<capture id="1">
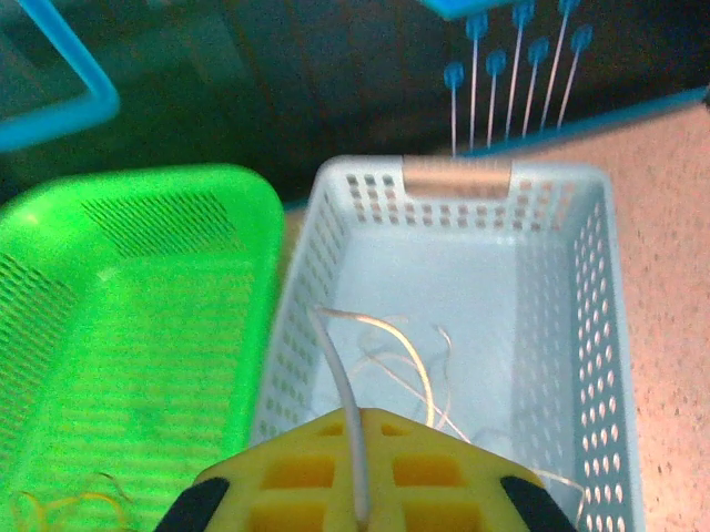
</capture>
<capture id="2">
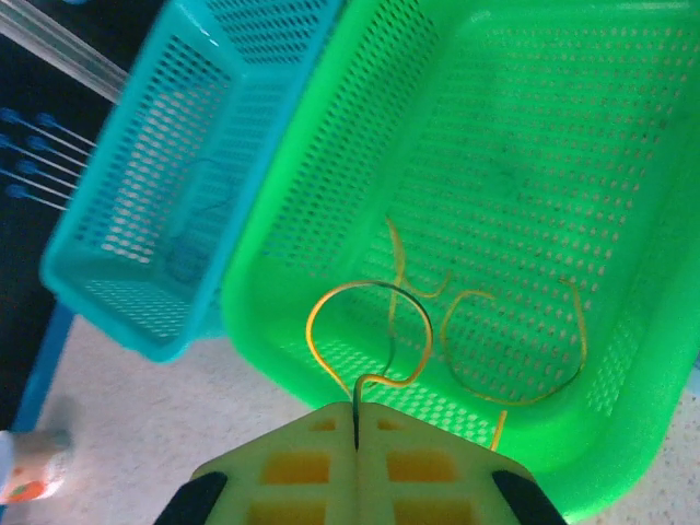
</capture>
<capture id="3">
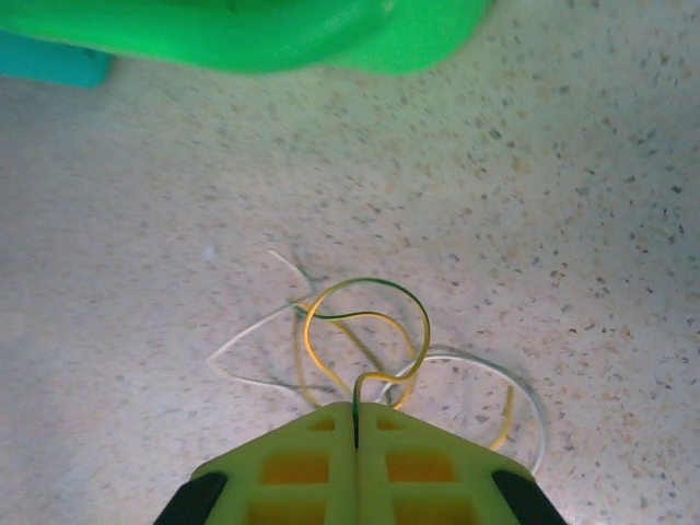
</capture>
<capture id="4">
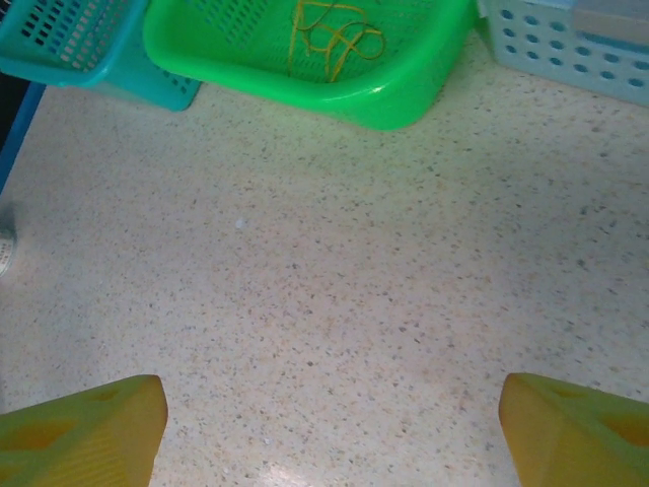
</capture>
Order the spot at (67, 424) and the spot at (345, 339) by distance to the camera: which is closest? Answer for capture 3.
the spot at (345, 339)
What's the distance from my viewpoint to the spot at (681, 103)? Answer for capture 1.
16.9 in
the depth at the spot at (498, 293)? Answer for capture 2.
11.7 in
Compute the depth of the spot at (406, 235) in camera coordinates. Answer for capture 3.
7.4 in
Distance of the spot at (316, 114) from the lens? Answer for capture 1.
14.8 in
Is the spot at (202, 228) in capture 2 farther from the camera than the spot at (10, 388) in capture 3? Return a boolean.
true
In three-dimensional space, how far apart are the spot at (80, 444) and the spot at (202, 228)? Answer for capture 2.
11.4 in
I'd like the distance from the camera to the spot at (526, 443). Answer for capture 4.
3.3 in
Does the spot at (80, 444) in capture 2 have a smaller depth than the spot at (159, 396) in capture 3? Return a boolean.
false
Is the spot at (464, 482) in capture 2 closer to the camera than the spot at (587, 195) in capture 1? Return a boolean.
true
